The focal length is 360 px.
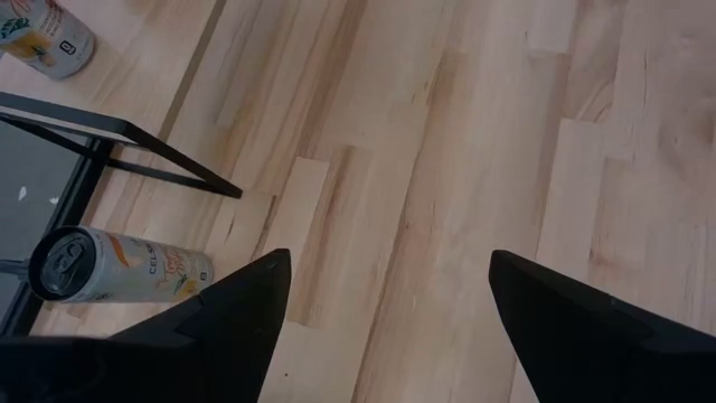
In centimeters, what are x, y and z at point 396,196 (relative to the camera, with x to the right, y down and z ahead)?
(3.9, -0.9, 39.2)

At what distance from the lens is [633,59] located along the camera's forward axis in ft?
1.269

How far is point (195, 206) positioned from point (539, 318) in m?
0.421

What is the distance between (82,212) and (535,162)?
538 mm

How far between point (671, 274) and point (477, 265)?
6.85 inches

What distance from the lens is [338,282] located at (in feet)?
1.243

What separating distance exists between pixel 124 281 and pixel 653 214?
475 mm

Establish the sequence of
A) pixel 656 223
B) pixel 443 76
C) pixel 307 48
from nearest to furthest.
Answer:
pixel 656 223, pixel 443 76, pixel 307 48

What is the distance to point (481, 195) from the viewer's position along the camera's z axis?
377 mm

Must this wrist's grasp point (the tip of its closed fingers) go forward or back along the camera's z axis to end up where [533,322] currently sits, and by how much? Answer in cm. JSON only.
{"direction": "back", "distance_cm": 2.5}

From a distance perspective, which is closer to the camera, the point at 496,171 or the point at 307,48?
the point at 496,171

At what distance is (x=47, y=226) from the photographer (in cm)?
43.1

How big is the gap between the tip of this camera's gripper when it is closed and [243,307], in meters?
0.050

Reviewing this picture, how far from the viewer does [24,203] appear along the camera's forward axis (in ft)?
1.470

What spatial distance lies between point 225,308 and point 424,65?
1.362 ft

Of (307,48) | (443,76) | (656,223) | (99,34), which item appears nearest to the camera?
(99,34)

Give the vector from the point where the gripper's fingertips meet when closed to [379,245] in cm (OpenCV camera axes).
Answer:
(1.0, 2.4, 27.2)

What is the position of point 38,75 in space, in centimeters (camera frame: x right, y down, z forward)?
(-28.7, -11.5, 32.0)

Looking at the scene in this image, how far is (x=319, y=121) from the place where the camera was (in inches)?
16.93

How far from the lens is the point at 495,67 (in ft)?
1.347

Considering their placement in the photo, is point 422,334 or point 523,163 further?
point 523,163

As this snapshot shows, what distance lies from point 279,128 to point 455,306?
0.283 meters

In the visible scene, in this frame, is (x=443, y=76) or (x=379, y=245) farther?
(x=443, y=76)

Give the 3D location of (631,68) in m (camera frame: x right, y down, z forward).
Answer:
(0.291, -0.146, 0.385)

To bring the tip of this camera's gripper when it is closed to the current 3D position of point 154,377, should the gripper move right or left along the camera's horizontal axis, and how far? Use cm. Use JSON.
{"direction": "left", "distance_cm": 3.7}

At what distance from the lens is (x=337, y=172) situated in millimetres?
410

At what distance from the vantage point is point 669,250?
0.336m
